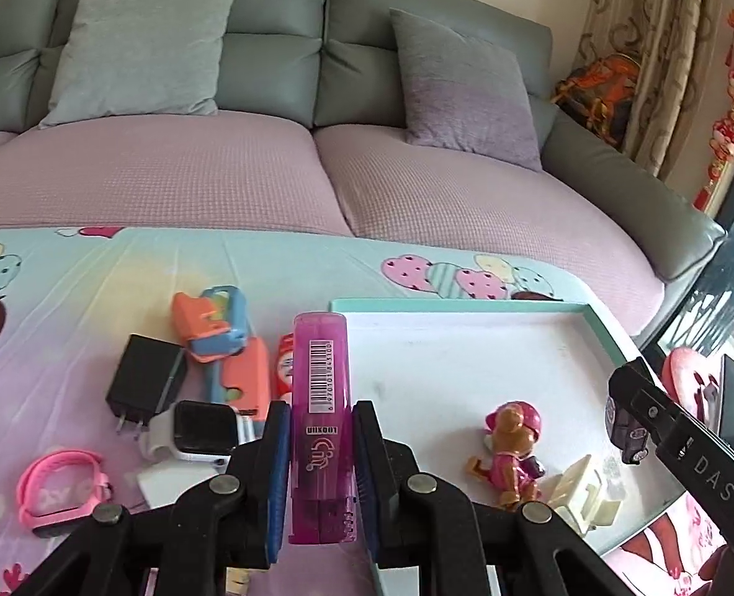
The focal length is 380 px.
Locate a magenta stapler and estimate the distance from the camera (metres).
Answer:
[319,416], 0.112 metres

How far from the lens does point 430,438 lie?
0.808 ft

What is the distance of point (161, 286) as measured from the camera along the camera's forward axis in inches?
11.45

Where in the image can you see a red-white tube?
(284, 366)

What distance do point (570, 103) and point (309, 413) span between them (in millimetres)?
1510

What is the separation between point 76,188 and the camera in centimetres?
38.8

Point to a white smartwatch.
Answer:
(193, 435)

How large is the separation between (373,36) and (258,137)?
0.513m

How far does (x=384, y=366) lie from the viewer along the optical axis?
28.5 centimetres

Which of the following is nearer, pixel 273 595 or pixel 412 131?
pixel 273 595

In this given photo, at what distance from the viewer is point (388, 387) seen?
27.1cm

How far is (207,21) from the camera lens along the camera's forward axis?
634mm

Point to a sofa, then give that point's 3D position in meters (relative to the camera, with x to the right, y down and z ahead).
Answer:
(193, 179), at (-0.228, -0.163, 0.457)

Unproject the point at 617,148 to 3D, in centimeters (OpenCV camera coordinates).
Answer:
(91.4, -53.6, 107.8)

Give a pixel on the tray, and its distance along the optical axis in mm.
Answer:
[442, 347], 313 mm

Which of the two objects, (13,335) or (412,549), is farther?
(13,335)

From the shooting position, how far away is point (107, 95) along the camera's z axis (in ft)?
1.846

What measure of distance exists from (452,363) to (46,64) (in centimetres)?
115.7

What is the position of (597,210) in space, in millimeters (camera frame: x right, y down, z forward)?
(591, -223, 823)

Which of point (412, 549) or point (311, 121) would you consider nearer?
point (412, 549)

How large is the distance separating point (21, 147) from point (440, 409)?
808 millimetres

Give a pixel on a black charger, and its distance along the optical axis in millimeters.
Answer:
(145,378), 200 millimeters

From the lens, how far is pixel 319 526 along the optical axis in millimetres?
101
